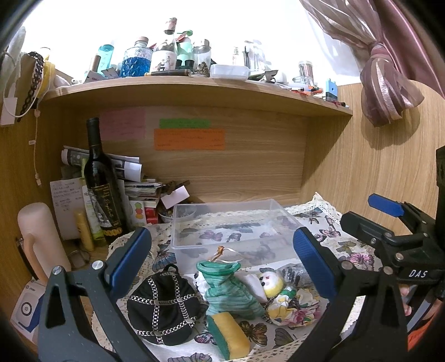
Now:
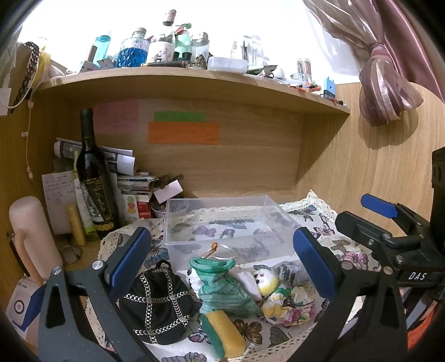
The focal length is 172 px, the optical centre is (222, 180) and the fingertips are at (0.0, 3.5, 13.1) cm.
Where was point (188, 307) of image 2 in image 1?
[195, 309]
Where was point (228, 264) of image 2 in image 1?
[233, 266]
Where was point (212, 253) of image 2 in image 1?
[219, 256]
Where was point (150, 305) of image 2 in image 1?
[157, 307]
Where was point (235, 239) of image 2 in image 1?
[242, 242]
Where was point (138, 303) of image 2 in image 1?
[145, 306]
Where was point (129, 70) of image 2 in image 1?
[133, 80]
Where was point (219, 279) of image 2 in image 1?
[225, 282]
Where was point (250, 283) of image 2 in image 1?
[256, 285]
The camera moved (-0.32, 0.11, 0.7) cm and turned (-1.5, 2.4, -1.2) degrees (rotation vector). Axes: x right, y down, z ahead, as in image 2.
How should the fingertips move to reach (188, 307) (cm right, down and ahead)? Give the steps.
Same point in image 1: (195, 309)
Lens distortion: too large to triangulate
Depth by eye ≈ 18.3 cm
Right of the camera ≈ -4.6 cm
Down from the camera ≈ 17.4 cm
From the fingertips = (right, down, depth) - fingertips = (-4.6, 17.4, 18.3) - (0.0, 3.5, 13.1) = (-4.6, 13.9, 5.2) cm
Between the fingers? no
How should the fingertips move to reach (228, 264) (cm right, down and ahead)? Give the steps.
Same point in image 1: (233, 266)
Lens distortion: small
Corrected for the turn = (233, 266) rotated by (1.5, -2.4, 1.2) degrees = (224, 260)
Parallax in x = 224 - 228 = -4 px, too small to triangulate
Depth by eye ≈ 19.0 cm
Right of the camera ≈ 0.7 cm
Down from the camera ≈ 10.2 cm
From the fingertips = (right, down, depth) - fingertips = (0.7, 10.2, 19.0) - (0.0, 3.5, 13.1) = (0.7, 6.7, 5.9) cm
Between the fingers? no
